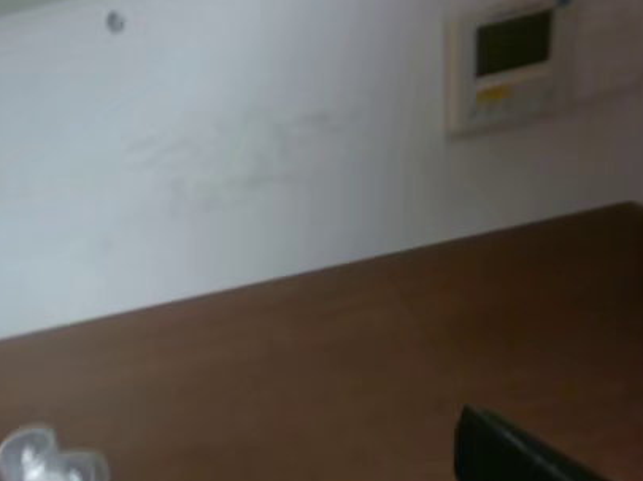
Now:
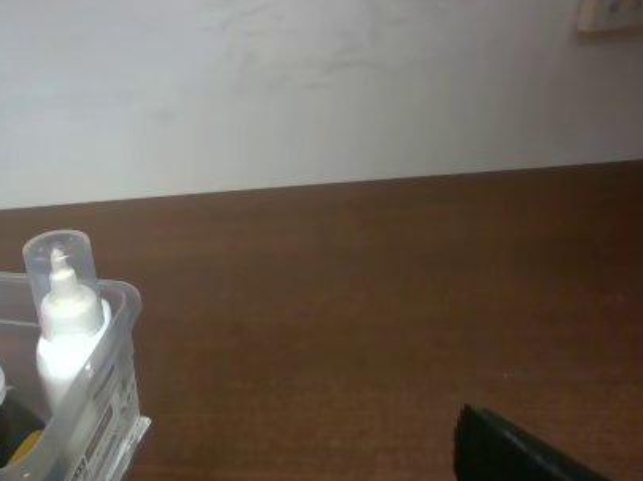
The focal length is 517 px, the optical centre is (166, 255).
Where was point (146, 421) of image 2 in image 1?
out of view
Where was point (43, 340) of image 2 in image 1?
out of view
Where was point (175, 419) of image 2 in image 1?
out of view
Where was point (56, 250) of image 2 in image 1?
[27, 450]
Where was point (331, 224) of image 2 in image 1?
[273, 326]
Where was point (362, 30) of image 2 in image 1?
[272, 150]
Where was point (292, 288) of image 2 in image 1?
[246, 400]
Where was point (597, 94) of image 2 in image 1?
[477, 178]
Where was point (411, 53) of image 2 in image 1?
[318, 163]
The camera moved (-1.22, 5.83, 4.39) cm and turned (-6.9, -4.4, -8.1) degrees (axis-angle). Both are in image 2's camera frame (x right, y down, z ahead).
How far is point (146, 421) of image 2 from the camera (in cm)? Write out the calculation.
Same point in image 1: out of view, so can't triangulate
Depth ~ 31.5 cm
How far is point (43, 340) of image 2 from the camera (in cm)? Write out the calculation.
Same point in image 1: out of view, so can't triangulate
Depth ~ 23.6 cm
